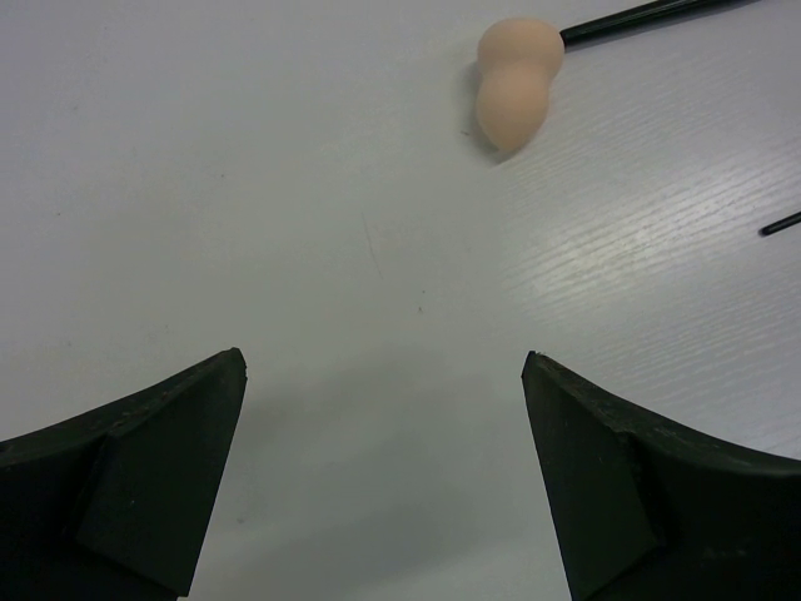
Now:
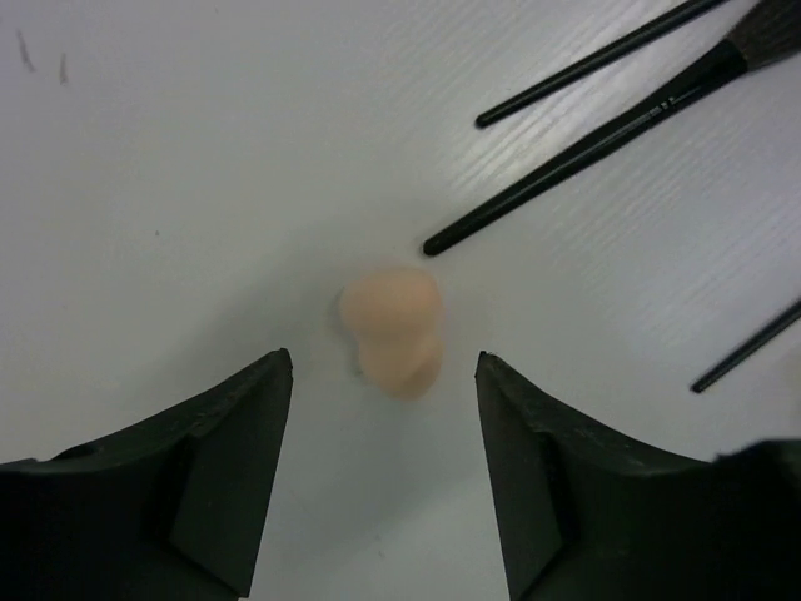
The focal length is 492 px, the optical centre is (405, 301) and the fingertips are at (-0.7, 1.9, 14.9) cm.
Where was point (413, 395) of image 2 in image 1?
[513, 149]
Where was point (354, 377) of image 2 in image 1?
[461, 136]
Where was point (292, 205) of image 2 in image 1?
out of view
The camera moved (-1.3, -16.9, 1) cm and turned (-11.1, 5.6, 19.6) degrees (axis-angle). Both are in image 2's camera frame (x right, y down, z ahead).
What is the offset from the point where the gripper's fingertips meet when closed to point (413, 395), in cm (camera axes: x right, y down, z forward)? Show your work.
Same point in image 1: (513, 149)
Lens distortion: small
Corrected for the turn = (513, 149) rotated by (11.1, -5.6, -19.6) degrees = (393, 18)
Parallax in y = 18 − 395 = -377 px
Pixels from centre = 18 − 301 = -283 px
Depth = (focal length × move down − pixels from centre × move ahead) ÷ parallax = (492 × (-16.9) − (-283) × 1) ÷ (-377) = (-8314.8 − (-283)) ÷ (-377) = -8031.8 ÷ (-377) = 21.3 cm
Right of the camera = (x − centre x) × depth ÷ focal length = (413 − 405) × 21.3 ÷ 492 = 0.3 cm
Down from the camera = (y − centre y) × depth ÷ focal length = (395 − 301) × 21.3 ÷ 492 = 4.1 cm
From the fingertips = (right, down, depth) − fingertips = (0.3, 4.1, 21.3) − (-0.7, 1.9, 14.9) = (1.0, 2.2, 6.4) cm
Between the fingers? no
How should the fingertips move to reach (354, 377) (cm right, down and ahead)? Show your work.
Same point in image 1: (461, 136)
Lens distortion: small
Corrected for the turn = (461, 136) rotated by (11.1, -5.6, -19.6) degrees = (335, 21)
Parallax in y = 21 − 377 = -356 px
Pixels from centre = 21 − 301 = -280 px
Depth = (focal length × move down − pixels from centre × move ahead) ÷ parallax = (492 × (-16.9) − (-280) × 1) ÷ (-356) = (-8314.8 − (-280)) ÷ (-356) = -8034.8 ÷ (-356) = 22.6 cm
Right of the camera = (x − centre x) × depth ÷ focal length = (354 − 405) × 22.6 ÷ 492 = -2.3 cm
Down from the camera = (y − centre y) × depth ÷ focal length = (377 − 301) × 22.6 ÷ 492 = 3.5 cm
From the fingertips = (right, down, depth) − fingertips = (-2.3, 3.5, 22.6) − (-0.7, 1.9, 14.9) = (-1.6, 1.6, 7.7) cm
Between the fingers? no
